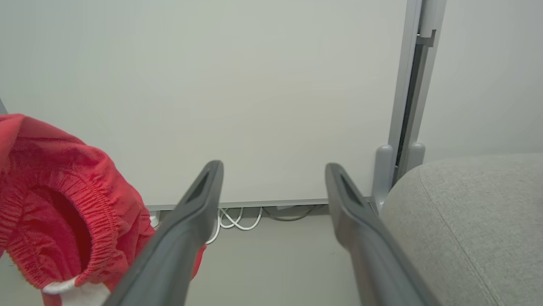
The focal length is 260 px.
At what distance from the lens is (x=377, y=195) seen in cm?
69.8

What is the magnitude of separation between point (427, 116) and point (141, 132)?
0.698 metres

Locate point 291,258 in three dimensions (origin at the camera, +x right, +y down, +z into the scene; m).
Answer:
(0.050, 0.271, 0.654)

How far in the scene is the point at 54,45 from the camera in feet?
1.821

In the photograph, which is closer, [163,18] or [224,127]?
[163,18]

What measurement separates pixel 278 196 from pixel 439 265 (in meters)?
0.492

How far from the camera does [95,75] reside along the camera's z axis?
0.583 meters

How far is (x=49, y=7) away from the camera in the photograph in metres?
0.520

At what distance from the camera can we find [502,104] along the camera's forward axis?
1.865ft

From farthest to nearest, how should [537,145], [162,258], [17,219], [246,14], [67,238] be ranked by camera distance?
[537,145] > [246,14] > [67,238] > [17,219] > [162,258]

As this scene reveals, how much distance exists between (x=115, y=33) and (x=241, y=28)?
10.48 inches

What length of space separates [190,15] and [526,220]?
1.990ft

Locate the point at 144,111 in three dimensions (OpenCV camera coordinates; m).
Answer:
(-0.304, -0.100, 0.620)

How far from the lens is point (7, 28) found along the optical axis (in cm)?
54.0

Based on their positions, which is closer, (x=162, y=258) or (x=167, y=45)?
(x=162, y=258)

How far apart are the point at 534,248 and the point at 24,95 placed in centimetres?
95.3

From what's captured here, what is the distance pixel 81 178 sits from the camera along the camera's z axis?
0.165 meters

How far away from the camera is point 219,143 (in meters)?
0.652

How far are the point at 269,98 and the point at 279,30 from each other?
143 mm

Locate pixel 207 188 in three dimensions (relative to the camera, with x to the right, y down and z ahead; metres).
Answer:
(-0.022, 0.012, 0.088)

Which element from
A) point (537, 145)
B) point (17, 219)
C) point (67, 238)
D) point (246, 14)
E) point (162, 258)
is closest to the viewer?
point (162, 258)

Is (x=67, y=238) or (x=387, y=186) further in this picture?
(x=387, y=186)

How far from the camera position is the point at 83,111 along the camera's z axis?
2.055ft
